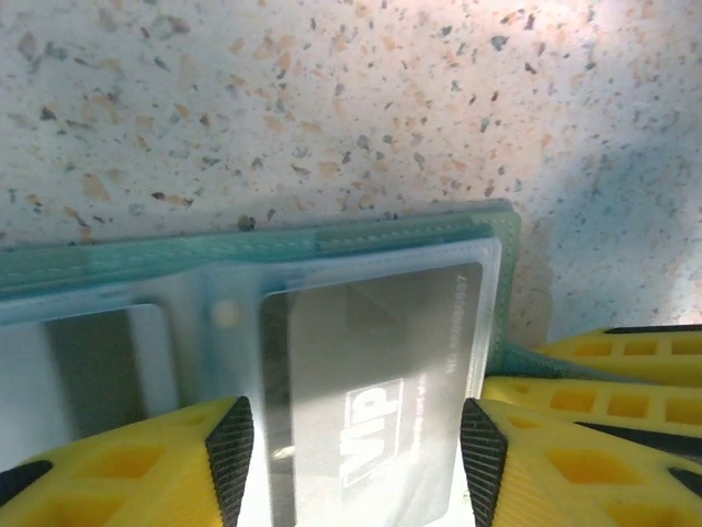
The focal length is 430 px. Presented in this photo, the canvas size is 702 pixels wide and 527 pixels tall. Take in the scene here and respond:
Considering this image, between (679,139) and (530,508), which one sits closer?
(530,508)

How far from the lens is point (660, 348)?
11.6cm

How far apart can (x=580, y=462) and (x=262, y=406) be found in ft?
0.199

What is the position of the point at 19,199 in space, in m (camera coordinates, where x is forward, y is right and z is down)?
(0.070, -0.055, -0.011)

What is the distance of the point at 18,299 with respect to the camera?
6.7cm

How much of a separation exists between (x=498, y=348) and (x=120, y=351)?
97mm

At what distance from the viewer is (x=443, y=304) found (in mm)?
105

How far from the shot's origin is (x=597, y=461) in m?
0.069

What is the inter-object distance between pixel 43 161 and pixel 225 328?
0.138 feet

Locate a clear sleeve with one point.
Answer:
(362, 260)

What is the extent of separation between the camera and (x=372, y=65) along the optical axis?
0.287 ft

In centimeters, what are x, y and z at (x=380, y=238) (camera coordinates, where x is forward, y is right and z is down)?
(9.8, 0.7, -0.5)

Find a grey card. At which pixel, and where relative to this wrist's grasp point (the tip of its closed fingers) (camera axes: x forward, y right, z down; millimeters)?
(373,352), offset (6, 4, -13)

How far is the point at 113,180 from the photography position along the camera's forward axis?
7.5 centimetres

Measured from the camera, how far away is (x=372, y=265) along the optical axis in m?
0.093

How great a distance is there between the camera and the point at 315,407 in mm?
97

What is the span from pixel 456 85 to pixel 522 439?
0.075m

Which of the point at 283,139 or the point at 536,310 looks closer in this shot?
the point at 283,139

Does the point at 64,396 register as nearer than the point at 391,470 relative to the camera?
Yes
